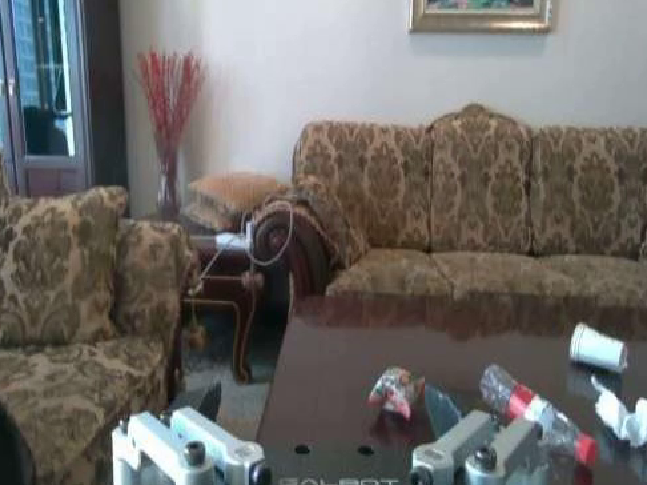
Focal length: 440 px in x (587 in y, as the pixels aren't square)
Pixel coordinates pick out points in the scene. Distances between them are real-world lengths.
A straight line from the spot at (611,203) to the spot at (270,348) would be 188.1 cm long.
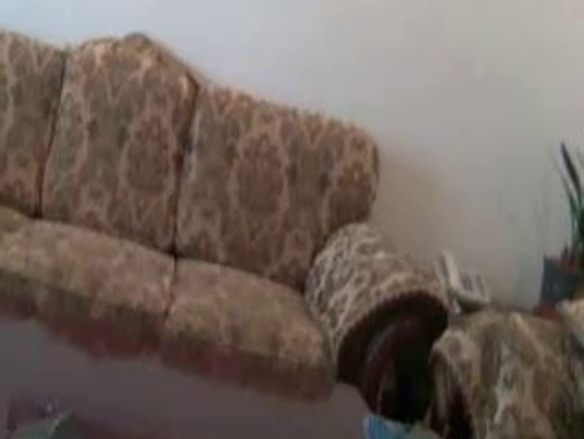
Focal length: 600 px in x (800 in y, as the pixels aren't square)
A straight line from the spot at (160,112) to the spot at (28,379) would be 142.4 cm long.
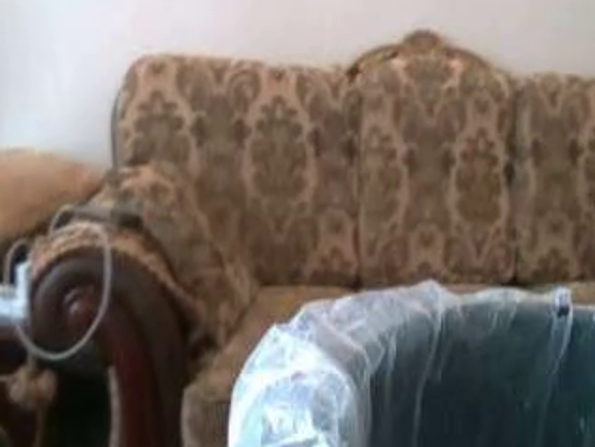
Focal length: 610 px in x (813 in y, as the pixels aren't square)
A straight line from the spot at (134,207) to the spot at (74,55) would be 84.5 cm long.
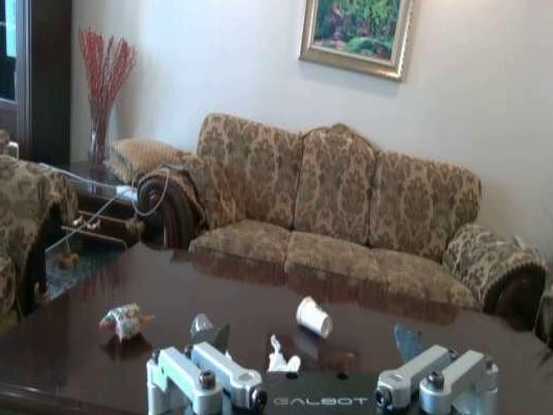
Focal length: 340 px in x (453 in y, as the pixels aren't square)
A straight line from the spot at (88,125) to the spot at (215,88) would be 110.6 cm long.
